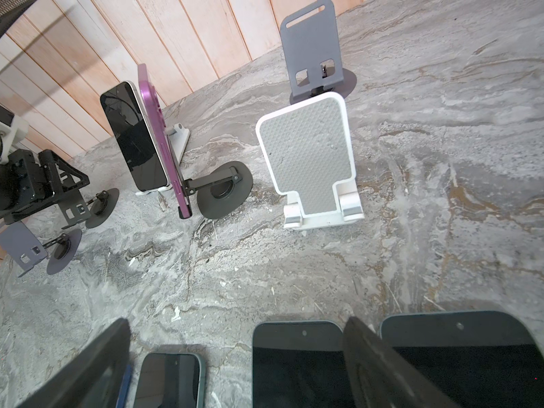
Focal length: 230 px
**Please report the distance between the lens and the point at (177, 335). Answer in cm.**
~21.9 cm

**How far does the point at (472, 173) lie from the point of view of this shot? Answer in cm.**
~20.8 cm

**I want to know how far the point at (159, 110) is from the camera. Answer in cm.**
~18.1 cm

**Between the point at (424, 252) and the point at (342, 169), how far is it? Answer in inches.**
~3.2 in

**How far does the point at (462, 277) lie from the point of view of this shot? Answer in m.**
~0.175 m

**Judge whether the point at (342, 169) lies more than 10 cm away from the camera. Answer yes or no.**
yes

